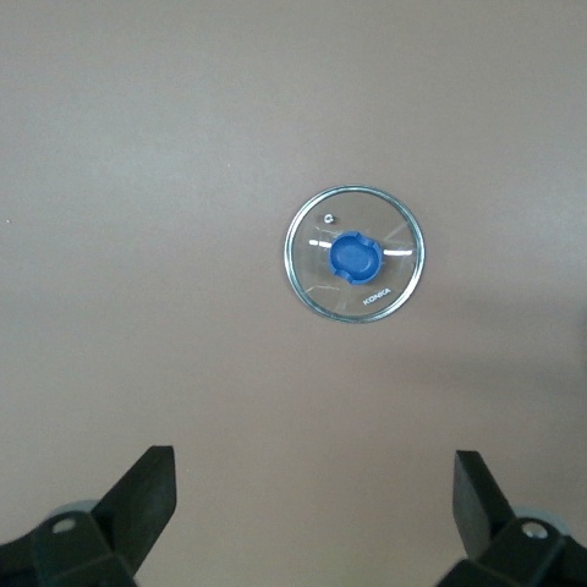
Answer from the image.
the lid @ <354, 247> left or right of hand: Right.
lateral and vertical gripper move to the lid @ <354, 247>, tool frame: Right by 2.0cm, then up by 8.7cm.
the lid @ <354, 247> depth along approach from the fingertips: 38.2cm.
